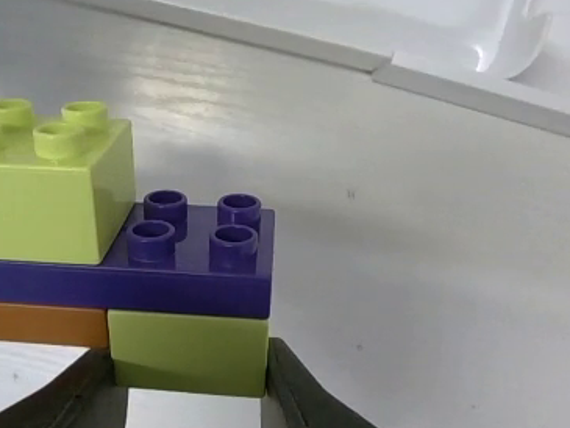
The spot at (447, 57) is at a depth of 23.7 cm.
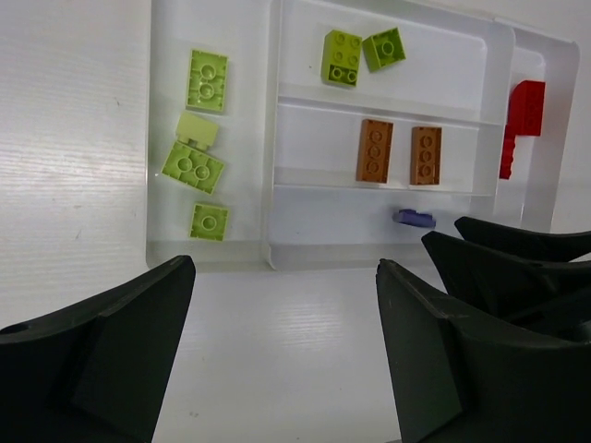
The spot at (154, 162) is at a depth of 32.3 cm.
